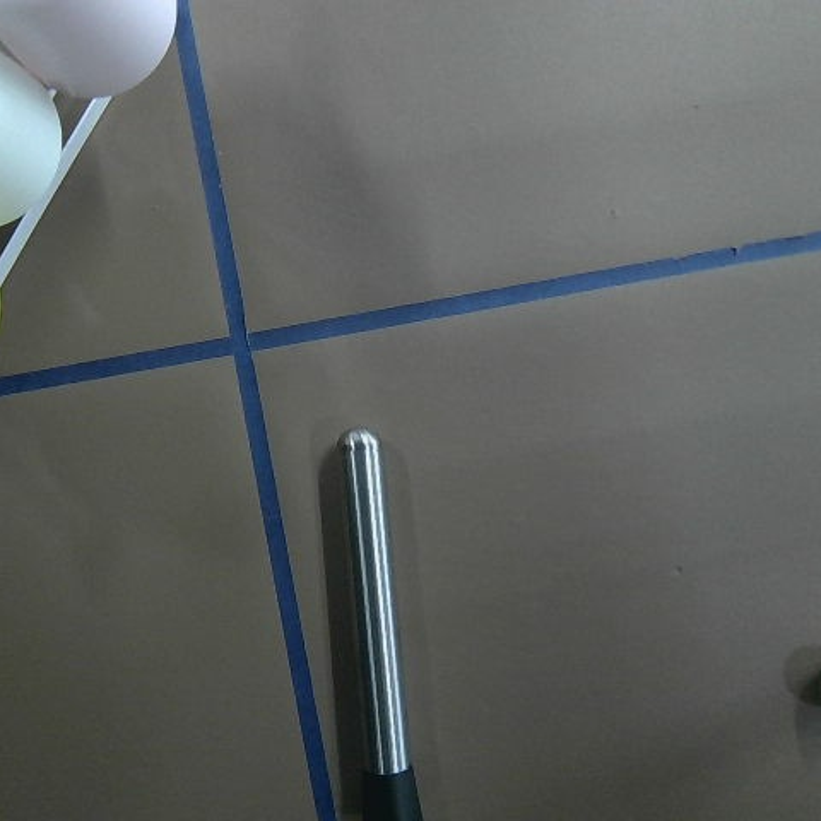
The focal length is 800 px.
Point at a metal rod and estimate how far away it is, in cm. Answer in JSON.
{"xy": [385, 708], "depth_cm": 40.1}
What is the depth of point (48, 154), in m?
0.330
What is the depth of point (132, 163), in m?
0.416
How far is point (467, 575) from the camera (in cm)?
41.9
